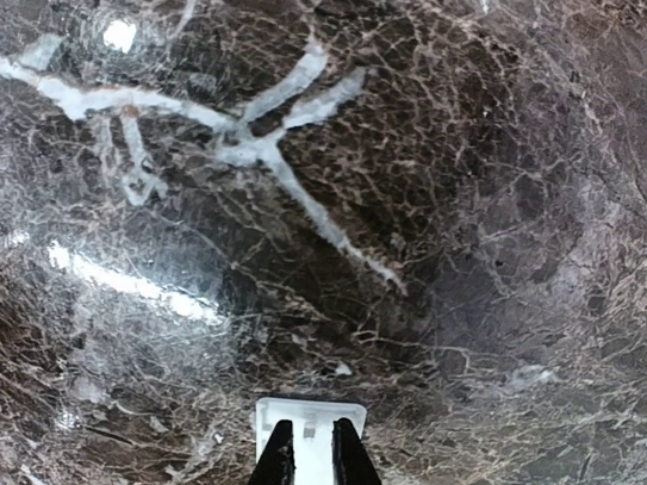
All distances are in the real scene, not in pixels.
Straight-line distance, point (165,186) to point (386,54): 0.06 metres.
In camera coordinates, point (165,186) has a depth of 0.09 metres.
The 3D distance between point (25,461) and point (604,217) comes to 0.22 metres.
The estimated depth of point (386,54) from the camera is 0.08 metres.
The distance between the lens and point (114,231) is 0.09 metres.
